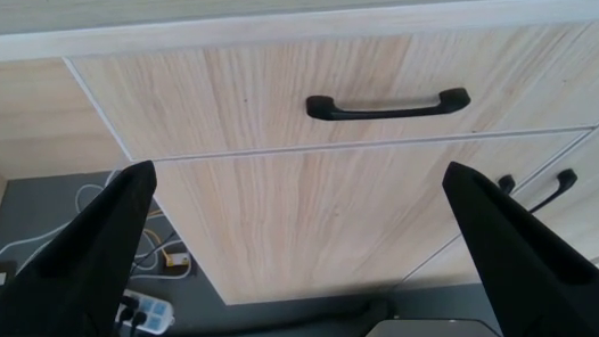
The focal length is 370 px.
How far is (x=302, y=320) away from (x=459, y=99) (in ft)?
2.60

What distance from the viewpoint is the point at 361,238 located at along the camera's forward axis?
593mm

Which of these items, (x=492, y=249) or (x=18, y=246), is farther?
(x=18, y=246)

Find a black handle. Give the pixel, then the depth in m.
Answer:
(388, 114), 0.296 m

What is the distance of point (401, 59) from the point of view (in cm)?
26.9

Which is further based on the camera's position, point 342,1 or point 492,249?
point 342,1

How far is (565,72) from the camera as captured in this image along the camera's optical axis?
30.7 centimetres

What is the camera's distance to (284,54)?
24.8 centimetres

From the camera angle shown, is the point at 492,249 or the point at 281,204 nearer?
the point at 492,249

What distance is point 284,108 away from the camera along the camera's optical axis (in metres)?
0.30

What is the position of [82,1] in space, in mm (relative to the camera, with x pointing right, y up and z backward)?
(-123, 95, -211)

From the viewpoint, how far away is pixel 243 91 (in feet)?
0.90

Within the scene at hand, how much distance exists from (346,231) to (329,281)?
30.6 centimetres

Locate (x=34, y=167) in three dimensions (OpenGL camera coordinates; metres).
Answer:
(-0.756, 0.002, -1.036)

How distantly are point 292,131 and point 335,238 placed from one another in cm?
29.5

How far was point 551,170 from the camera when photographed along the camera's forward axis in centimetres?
45.7

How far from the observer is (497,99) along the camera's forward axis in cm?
32.5

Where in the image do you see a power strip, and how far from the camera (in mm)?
(139, 312), 907 mm

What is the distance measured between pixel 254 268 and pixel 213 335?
0.38m
